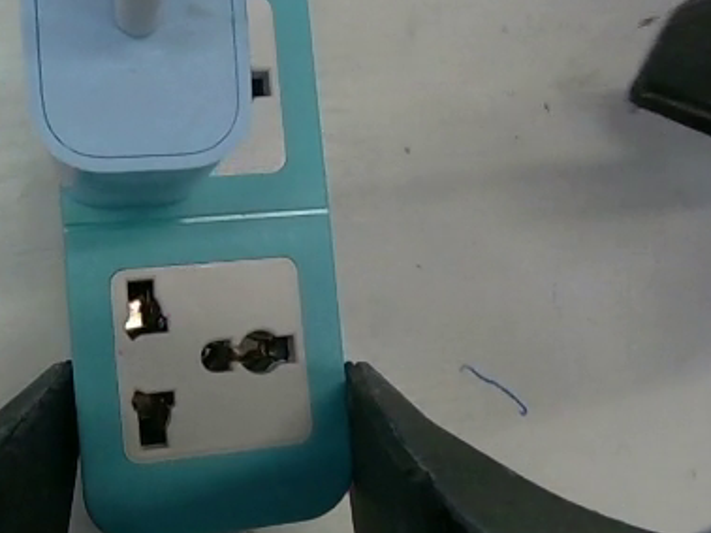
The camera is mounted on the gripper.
Which is in closer range of the fingertips, the pale blue plug @ (x=138, y=93) or the teal power strip @ (x=211, y=347)?
That's the teal power strip.
